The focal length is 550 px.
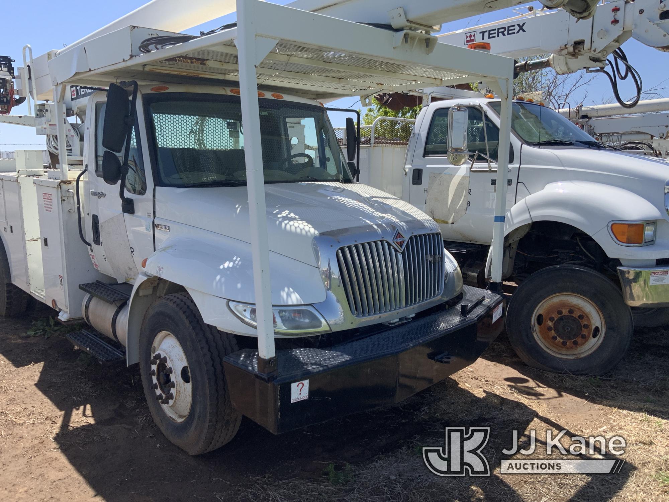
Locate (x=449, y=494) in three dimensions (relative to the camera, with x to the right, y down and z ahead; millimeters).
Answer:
(677, 1431, 3262)

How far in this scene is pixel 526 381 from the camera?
4.95 meters

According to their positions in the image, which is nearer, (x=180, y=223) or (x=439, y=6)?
(x=439, y=6)

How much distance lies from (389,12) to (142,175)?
2110 mm

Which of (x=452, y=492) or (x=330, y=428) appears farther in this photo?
(x=330, y=428)

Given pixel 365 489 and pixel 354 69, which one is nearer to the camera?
pixel 365 489

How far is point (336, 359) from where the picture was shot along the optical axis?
301 centimetres

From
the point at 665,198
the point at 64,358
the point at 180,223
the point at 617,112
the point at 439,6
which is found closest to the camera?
the point at 439,6

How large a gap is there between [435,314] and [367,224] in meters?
0.84

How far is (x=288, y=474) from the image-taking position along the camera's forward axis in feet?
11.3

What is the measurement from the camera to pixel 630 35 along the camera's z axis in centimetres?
560

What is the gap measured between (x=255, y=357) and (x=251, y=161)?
105 cm

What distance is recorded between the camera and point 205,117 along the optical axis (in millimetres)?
4184

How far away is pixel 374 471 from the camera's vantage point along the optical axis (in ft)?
11.3

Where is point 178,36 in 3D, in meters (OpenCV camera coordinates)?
(-1.02, -1.39, 3.61)

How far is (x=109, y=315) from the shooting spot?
4.57m

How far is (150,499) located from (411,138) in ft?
15.6

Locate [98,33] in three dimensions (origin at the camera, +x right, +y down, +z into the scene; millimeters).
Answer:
(-2217, -2035, 5195)

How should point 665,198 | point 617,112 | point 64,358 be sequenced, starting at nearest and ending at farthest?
point 665,198, point 64,358, point 617,112

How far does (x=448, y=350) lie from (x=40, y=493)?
8.60 feet

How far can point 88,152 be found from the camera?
477cm

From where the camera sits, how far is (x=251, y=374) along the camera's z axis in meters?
2.86

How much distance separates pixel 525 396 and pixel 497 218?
1.50m
